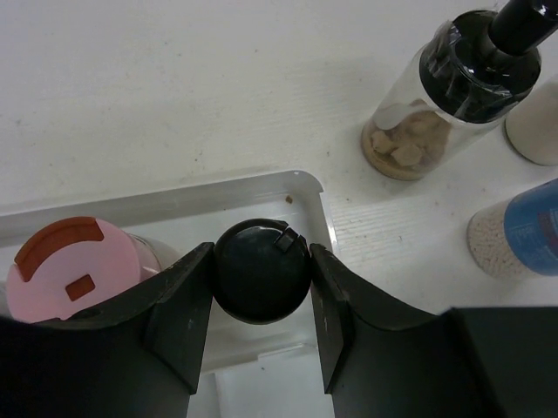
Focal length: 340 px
What is the distance that the fingertips are from the black-capped bottle?
Answer:
2.1 centimetres
Could you work out how far sideways the hand needs to shift to line up with the pink-capped jar?
Answer:
left 6.8 centimetres
